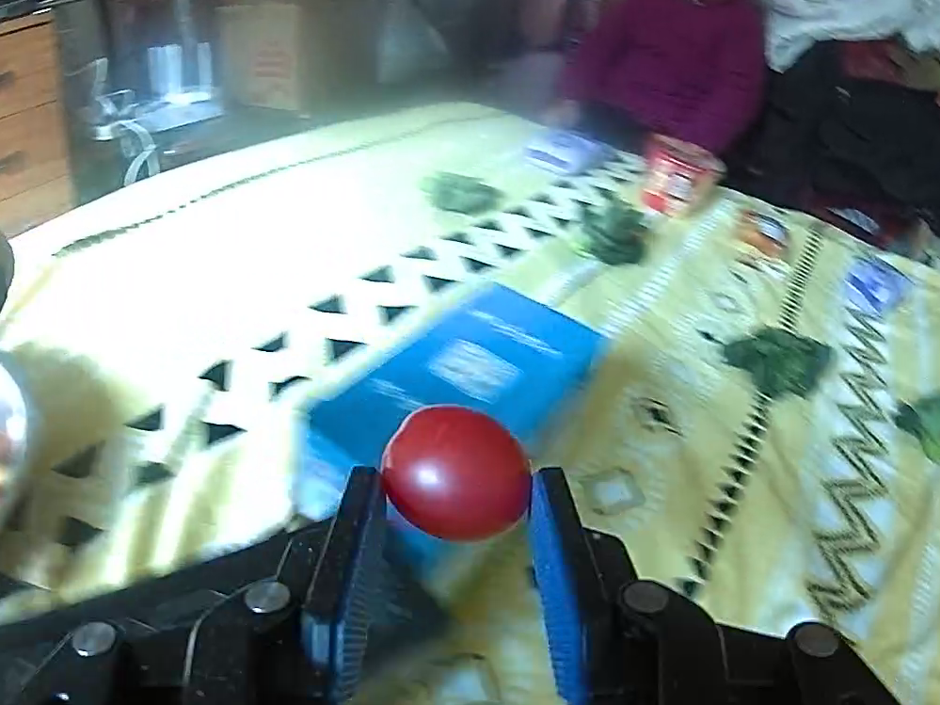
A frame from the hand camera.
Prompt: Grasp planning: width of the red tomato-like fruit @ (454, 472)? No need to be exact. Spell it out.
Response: Three centimetres.

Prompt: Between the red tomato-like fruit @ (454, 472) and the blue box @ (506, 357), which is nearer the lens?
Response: The red tomato-like fruit.

